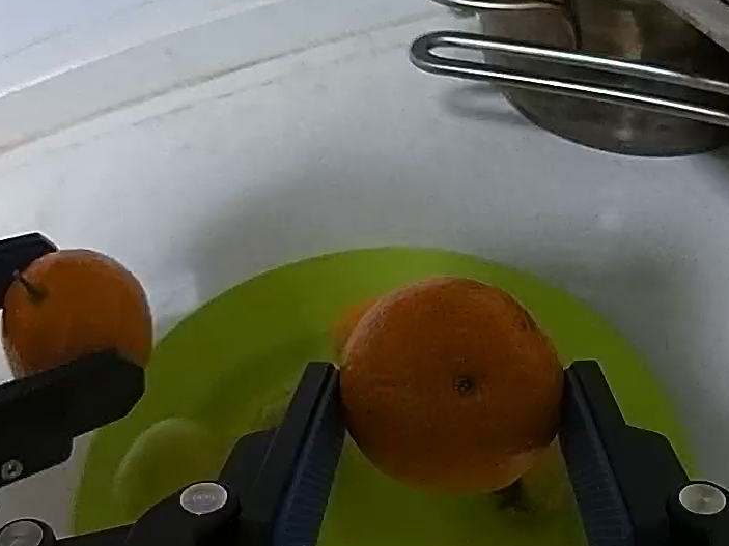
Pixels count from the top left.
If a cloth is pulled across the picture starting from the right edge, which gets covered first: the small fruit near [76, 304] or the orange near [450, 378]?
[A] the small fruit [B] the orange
B
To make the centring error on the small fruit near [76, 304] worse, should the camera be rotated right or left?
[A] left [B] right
B
